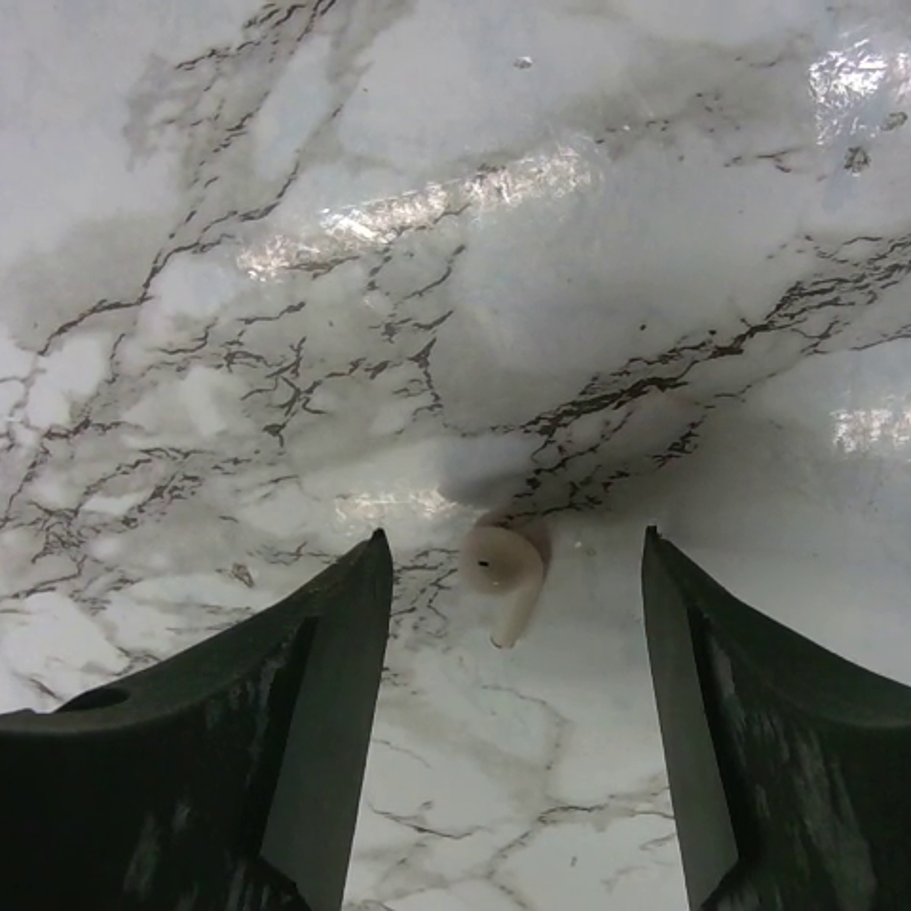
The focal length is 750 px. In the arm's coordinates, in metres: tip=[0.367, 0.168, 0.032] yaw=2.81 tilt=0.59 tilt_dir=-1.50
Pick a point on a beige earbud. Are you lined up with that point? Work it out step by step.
Beige earbud: at (500, 560)
Spot straight below the gripper: (536, 524)
Gap right in the picture ≈ -0.009 m
Gap up in the picture ≈ -0.010 m
Picture right, in the arm's axes = (cos(yaw), sin(yaw)) = (cos(2.81), sin(2.81)) = (-0.946, 0.326)
Picture up, in the arm's axes = (-sin(yaw), cos(yaw)) = (-0.326, -0.946)
Move = gap right * picture right + gap up * picture up = -0.009 * (-0.946, 0.326) + (-0.010) * (-0.326, -0.946) = (0.012, 0.007) m
New position = tip + move = (0.367, 0.168) + (0.012, 0.007) = (0.379, 0.175) m
Distance to move = sqrt(0.012^2 + 0.007^2) = 0.014 m
Lined up (within 0.02 m)? 0.014 < 0.02, so yes
